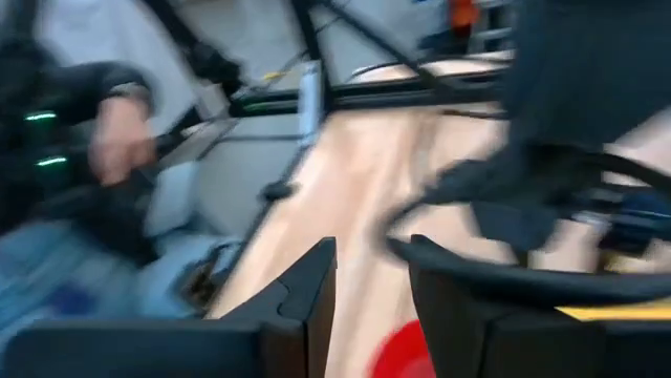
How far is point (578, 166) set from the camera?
16.9cm

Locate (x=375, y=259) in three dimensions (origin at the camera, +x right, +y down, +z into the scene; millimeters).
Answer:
(45, 80, 395)

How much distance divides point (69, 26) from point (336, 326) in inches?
88.13

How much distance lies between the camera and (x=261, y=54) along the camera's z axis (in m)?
3.483

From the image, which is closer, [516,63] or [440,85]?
[516,63]

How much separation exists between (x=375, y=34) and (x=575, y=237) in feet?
1.362

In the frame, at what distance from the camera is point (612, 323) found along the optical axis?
0.035 meters

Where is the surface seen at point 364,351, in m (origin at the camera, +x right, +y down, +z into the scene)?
(0.026, 0.152, 0.322)

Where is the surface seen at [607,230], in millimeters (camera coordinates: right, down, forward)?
(159, 23, 197)

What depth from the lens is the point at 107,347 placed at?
0.035 m

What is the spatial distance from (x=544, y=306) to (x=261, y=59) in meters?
3.658

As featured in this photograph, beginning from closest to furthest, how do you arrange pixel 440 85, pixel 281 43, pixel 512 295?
pixel 512 295, pixel 440 85, pixel 281 43

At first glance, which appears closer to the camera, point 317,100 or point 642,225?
point 642,225

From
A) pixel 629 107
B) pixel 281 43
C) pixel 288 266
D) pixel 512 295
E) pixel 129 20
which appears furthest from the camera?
pixel 281 43

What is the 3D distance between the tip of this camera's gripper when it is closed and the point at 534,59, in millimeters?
98

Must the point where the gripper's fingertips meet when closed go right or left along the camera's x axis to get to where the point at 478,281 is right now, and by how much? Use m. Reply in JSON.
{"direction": "right", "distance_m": 0.019}

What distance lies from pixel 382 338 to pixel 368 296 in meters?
0.048

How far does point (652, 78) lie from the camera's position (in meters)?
0.117

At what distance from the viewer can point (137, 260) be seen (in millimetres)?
724

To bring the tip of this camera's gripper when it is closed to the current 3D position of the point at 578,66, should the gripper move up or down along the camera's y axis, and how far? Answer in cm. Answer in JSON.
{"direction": "up", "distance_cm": 6.5}

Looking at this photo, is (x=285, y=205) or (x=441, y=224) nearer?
(x=441, y=224)

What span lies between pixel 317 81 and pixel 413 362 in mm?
495

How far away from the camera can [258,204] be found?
1.749 ft

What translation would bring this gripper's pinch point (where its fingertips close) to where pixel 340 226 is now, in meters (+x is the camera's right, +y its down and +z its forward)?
(-0.006, 0.028, 0.341)

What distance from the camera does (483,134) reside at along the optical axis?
50.3 cm

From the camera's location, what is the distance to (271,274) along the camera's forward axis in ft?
1.378

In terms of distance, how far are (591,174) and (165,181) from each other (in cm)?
82.7
